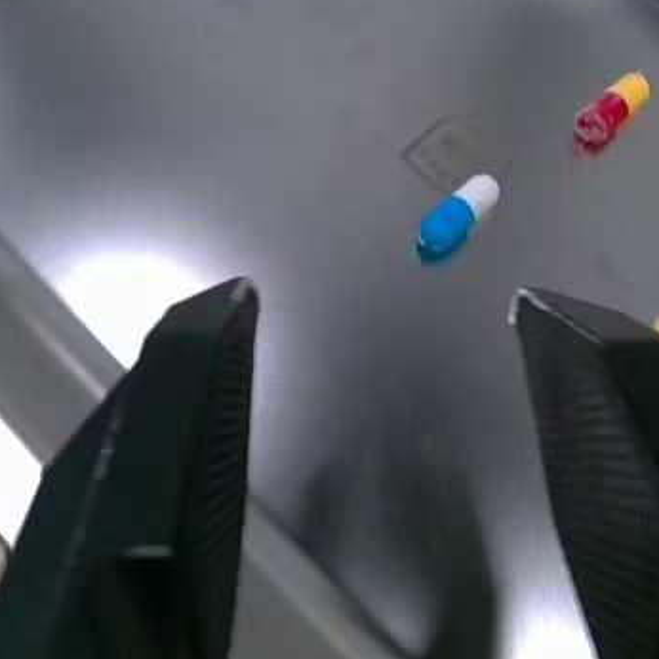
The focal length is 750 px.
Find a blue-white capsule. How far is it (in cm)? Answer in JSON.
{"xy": [446, 227], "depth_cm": 14.9}
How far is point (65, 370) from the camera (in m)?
0.133
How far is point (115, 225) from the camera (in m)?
0.153
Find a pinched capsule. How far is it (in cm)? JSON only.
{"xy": [599, 122], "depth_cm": 16.3}
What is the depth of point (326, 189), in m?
0.160
